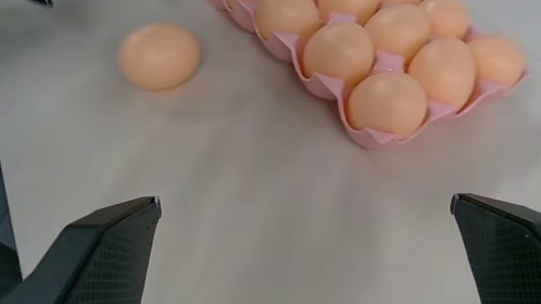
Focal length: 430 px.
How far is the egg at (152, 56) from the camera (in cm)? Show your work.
Actual size ~ 4.8 cm
Edge pixels: (118, 56), (199, 56)
Apparent size = 199 - 118 = 81 px
Distance = focal length * actual size / apparent size = 430 * 4.8 / 81 = 25.5 cm
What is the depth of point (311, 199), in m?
0.229
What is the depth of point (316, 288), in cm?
19.4
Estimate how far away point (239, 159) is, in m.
0.244
